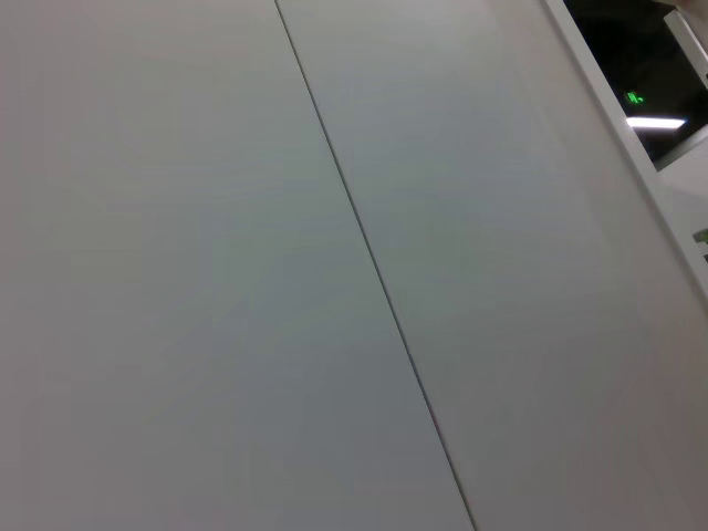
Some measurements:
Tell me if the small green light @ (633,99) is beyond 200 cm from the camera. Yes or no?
yes

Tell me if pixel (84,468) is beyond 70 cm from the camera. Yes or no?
no

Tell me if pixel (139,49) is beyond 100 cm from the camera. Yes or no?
no

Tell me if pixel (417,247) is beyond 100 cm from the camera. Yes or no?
no

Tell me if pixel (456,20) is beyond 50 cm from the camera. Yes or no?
yes

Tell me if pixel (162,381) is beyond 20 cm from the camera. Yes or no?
yes

